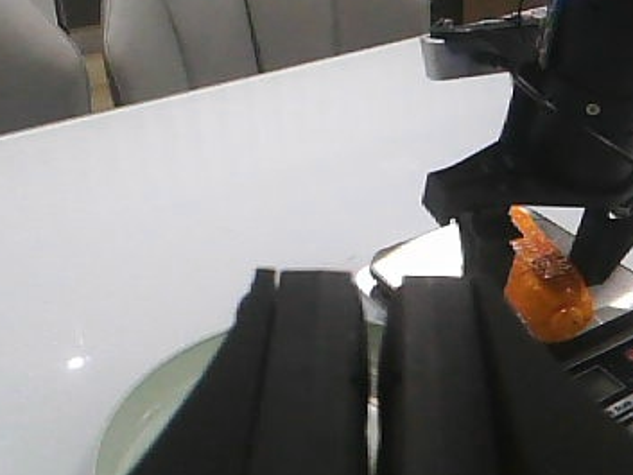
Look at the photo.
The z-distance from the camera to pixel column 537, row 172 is 405mm.
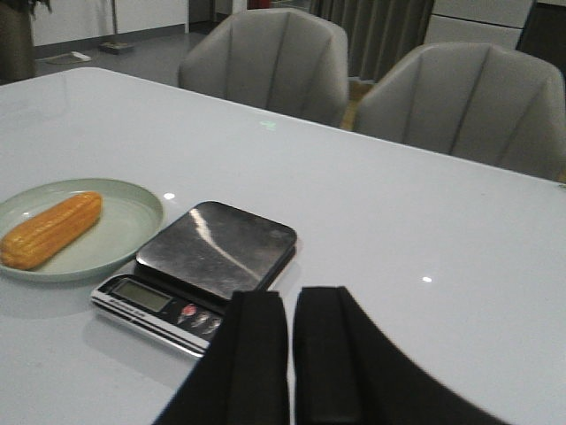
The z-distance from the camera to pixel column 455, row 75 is 1079mm.
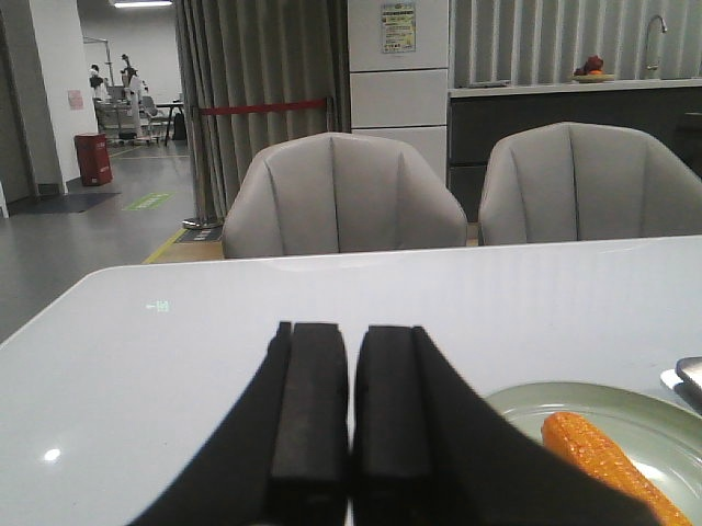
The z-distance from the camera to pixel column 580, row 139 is 1197mm.
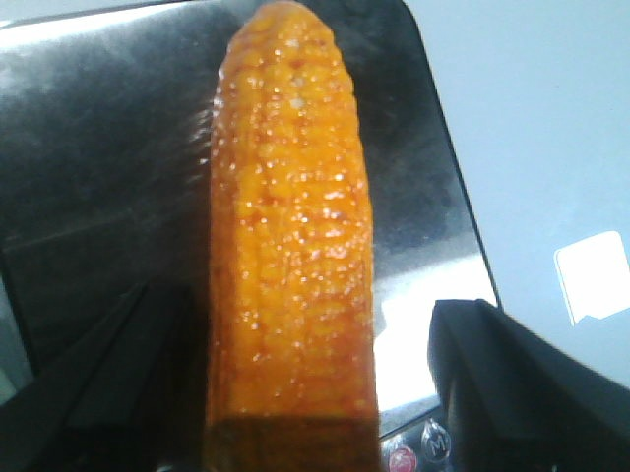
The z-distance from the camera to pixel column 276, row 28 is 111mm.
